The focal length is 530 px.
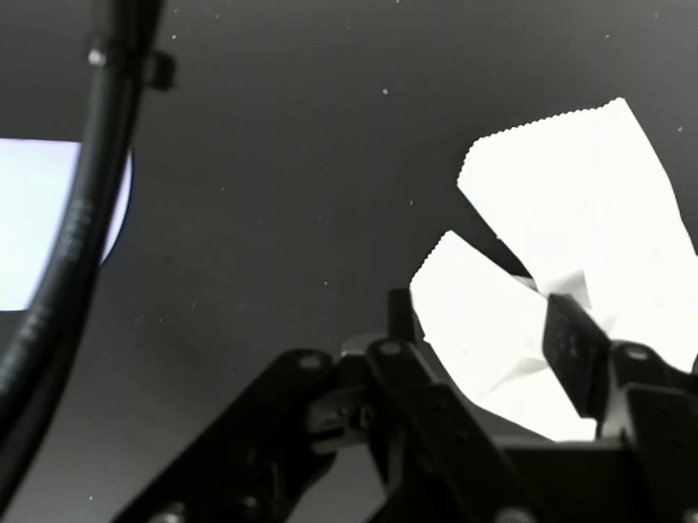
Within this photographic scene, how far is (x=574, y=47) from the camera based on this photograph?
0.251 meters

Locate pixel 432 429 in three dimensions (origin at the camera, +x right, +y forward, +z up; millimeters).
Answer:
(14, 89, -29)

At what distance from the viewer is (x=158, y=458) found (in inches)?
16.13

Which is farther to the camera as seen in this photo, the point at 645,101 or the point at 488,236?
the point at 488,236

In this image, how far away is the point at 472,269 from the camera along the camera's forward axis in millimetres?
289

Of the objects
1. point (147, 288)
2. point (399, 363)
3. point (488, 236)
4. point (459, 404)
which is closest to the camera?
point (459, 404)

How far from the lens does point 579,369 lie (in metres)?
0.140

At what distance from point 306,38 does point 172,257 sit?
0.524ft

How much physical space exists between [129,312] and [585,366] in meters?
0.317

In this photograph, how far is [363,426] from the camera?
12.0cm

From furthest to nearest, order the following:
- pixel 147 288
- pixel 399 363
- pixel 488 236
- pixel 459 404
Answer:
pixel 147 288
pixel 488 236
pixel 399 363
pixel 459 404

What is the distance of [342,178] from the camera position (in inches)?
11.93

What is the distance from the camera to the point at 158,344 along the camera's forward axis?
375mm

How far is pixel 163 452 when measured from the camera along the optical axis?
16.01 inches

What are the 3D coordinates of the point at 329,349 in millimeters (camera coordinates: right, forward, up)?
(-12, 340, -56)

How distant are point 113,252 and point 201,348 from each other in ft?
0.278

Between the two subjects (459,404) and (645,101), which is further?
(645,101)

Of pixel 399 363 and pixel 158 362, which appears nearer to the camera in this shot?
pixel 399 363

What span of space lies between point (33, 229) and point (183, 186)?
11.9cm

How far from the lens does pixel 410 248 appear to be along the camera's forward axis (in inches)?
12.01

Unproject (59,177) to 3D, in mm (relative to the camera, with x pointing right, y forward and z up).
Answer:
(-182, 352, 53)

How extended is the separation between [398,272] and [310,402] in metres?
0.205
